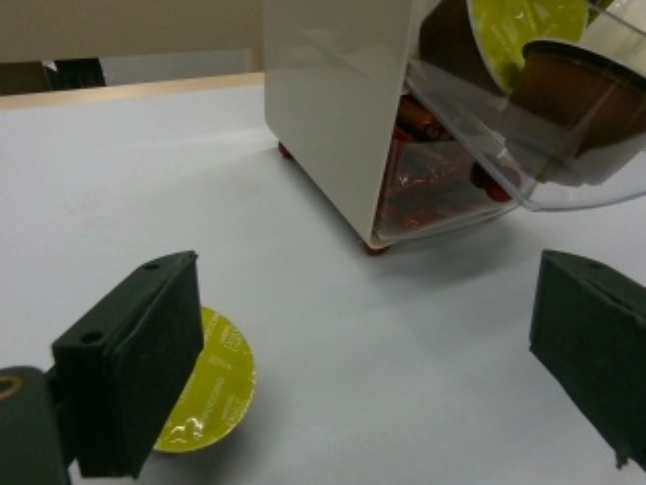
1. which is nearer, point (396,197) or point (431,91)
Point (431,91) is in front.
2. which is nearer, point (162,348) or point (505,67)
Point (162,348) is in front.
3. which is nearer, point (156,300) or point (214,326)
Point (156,300) is in front.
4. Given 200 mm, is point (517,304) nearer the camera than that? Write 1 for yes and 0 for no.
0
